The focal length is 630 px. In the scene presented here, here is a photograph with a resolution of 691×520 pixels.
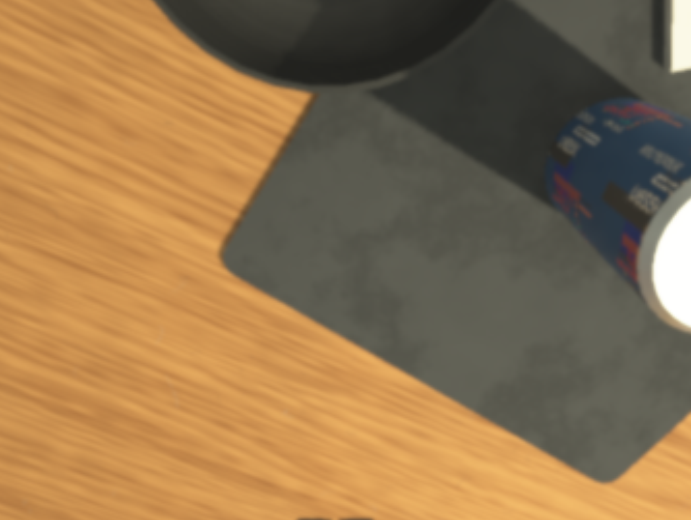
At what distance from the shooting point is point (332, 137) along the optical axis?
1.046 feet

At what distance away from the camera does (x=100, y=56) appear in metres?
0.307

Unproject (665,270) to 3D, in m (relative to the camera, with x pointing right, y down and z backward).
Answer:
(0.109, 0.004, -0.213)

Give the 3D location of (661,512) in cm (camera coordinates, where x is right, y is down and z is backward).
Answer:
(21.6, 17.3, -41.9)

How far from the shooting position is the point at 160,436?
396 millimetres

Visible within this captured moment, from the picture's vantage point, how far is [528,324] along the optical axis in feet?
1.181

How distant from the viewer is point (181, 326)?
365mm

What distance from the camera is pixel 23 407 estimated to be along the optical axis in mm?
387

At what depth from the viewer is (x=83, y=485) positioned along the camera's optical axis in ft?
1.353

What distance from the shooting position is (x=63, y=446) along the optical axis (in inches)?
15.72

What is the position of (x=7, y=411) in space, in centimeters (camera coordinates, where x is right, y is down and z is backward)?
(-21.2, 9.5, -38.9)

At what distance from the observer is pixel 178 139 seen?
0.322 m
